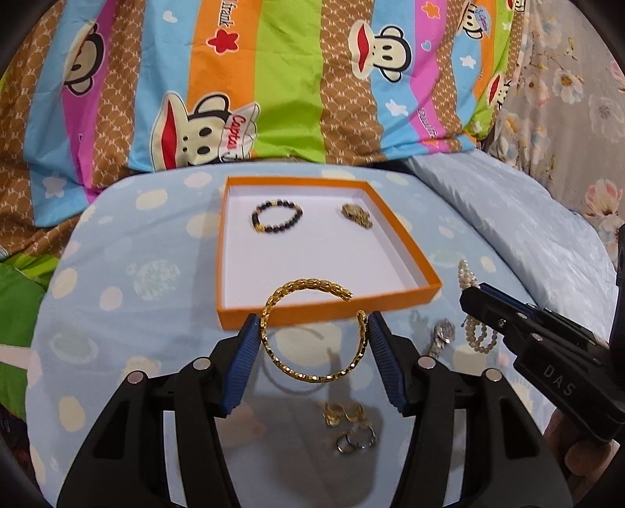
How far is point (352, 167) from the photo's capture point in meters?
0.466

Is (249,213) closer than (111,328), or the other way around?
(111,328)

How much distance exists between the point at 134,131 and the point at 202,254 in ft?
1.129

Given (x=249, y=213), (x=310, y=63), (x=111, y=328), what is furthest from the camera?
(x=310, y=63)

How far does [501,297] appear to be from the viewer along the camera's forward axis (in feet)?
0.408

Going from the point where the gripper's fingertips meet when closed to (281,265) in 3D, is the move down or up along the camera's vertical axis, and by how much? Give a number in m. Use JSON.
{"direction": "up", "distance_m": 0.023}

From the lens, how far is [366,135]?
46.7cm

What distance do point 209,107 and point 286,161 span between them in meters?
0.190

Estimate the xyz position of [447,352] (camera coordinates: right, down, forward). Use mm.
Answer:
(133, 97, 195)

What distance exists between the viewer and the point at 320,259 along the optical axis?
0.852ft

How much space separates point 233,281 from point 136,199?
0.229m

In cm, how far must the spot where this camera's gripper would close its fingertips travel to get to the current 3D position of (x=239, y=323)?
7.6

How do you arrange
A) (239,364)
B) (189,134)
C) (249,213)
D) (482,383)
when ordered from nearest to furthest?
(482,383)
(239,364)
(249,213)
(189,134)

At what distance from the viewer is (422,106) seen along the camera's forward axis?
54.7 cm

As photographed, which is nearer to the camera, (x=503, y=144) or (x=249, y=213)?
(x=249, y=213)

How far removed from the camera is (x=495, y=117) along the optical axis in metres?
0.700

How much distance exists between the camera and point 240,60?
1.146 feet

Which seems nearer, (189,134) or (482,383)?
(482,383)

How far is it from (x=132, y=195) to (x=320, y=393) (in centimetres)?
37.1

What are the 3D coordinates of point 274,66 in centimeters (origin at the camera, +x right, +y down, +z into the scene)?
(-7.8, -38.8, 38.2)

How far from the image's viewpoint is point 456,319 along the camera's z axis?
22.6cm

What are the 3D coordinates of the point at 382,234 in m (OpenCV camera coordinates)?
(0.094, -0.026, 0.311)

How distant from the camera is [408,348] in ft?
0.279

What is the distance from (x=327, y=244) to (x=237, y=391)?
0.722 feet

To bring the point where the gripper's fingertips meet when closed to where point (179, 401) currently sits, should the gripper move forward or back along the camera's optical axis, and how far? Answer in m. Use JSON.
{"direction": "back", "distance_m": 0.077}

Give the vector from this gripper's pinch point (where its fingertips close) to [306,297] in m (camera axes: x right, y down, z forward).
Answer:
(-0.005, 0.006, 0.092)

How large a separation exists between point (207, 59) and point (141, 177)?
257 millimetres
